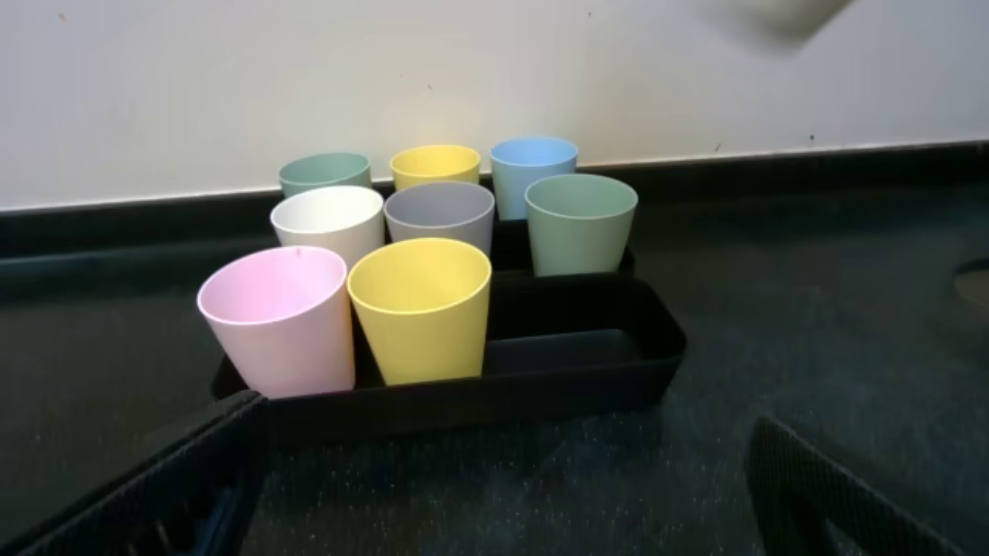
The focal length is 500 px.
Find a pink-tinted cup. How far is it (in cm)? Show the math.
Pixel: (272, 300)
Opposite edges: (268, 250), (283, 396)
Apparent size = √((283 − 268)² + (396 − 250)²) = 147 px
Physical size ≈ 8.3 cm
Depth = focal length × physical size / apparent size = 500 × 8.3 / 147 = 28.2 cm
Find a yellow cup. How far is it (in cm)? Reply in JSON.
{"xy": [421, 280], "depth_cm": 29.9}
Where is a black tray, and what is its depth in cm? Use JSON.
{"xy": [584, 334], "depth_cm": 34.5}
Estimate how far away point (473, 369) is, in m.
0.274
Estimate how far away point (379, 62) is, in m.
0.419
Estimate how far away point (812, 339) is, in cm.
33.6
